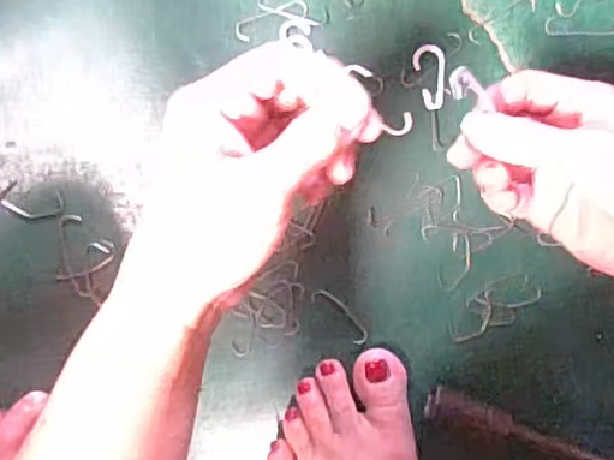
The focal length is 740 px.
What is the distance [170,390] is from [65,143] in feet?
0.726

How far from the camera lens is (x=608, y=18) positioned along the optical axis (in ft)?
1.312

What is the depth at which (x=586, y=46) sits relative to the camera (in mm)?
404

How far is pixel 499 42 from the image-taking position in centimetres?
41.1

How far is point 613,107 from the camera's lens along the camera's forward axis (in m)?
0.315

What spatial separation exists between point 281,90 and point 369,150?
133 mm

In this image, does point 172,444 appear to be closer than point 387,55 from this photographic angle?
Yes

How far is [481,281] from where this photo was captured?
17.19 inches

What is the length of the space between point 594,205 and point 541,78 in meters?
0.065

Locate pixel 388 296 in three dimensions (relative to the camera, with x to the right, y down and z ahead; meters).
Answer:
(0.051, 0.039, 0.447)

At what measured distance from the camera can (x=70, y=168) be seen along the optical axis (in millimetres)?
458

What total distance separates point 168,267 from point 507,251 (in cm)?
22.3

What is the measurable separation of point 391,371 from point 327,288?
6.2 cm

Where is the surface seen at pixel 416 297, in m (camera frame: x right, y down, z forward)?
(0.067, 0.040, 0.445)

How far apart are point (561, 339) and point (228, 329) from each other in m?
0.204

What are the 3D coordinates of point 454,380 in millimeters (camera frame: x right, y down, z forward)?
(91, 90, 447)

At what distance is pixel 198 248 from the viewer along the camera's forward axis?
284 millimetres

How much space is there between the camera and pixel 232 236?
283 mm

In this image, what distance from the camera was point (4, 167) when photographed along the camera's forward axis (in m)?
0.462

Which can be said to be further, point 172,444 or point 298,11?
point 298,11
